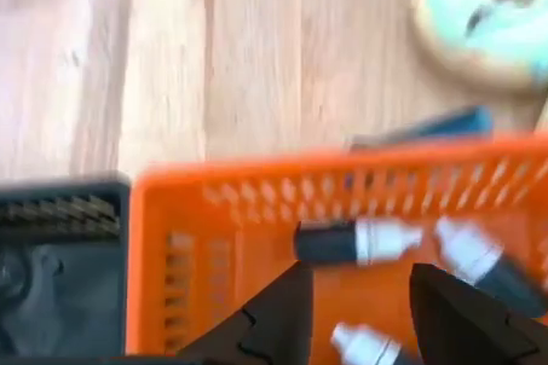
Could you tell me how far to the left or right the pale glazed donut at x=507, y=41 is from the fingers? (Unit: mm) 59 millimeters right.
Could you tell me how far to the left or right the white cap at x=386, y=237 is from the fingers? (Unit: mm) 14 millimeters right.
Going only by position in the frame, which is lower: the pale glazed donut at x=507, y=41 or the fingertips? The fingertips.
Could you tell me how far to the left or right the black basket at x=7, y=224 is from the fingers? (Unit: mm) 148 millimeters left.
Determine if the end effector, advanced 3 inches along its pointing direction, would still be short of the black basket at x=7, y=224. No.
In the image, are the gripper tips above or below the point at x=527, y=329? Above.
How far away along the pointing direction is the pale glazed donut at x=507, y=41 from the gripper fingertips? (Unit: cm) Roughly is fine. 6 centimeters.
